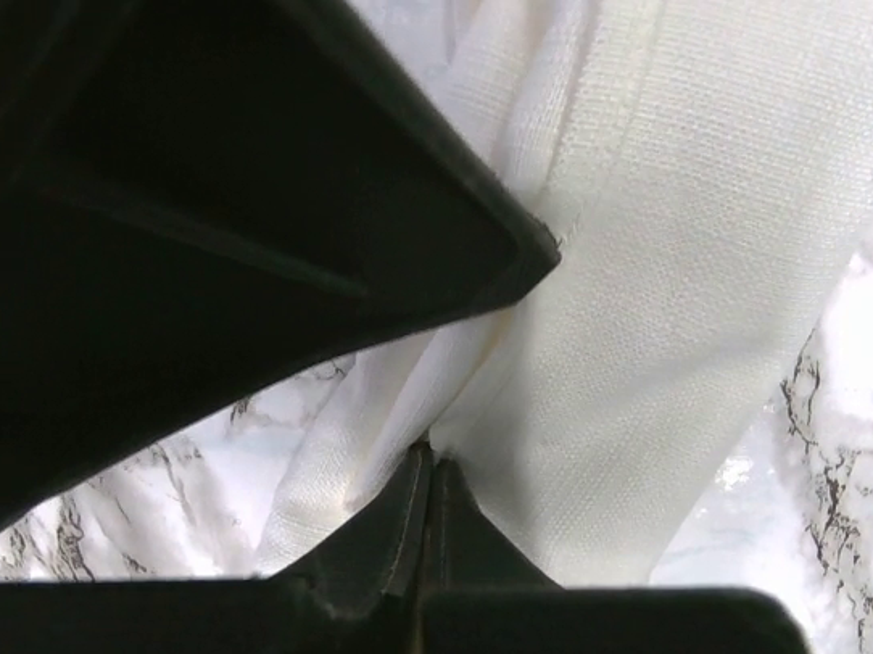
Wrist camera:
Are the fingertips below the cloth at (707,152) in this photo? Yes.
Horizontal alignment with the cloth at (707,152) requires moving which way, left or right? Right.
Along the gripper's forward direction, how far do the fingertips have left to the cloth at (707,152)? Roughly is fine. I'd say 0.04 metres.
